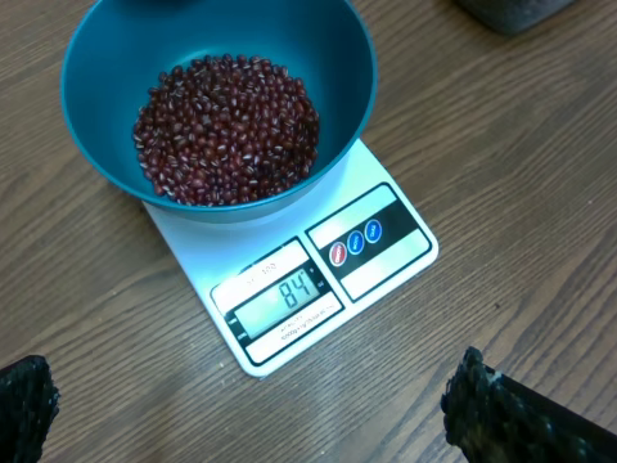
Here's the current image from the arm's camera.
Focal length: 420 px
The alignment correction needed for the bowl located at (138, 37) in the tool frame is eight centimetres to the left and seven centimetres up.
The left-right offset of the display located at (292, 291) with respect to the end effector is two centimetres to the right.
Only counting the approach direction, the bowl located at (138, 37) is forward of the fingertip plane by twenty-two centimetres.
The remaining forward travel before the fingers are even with the display located at (292, 291) is fifteen centimetres.
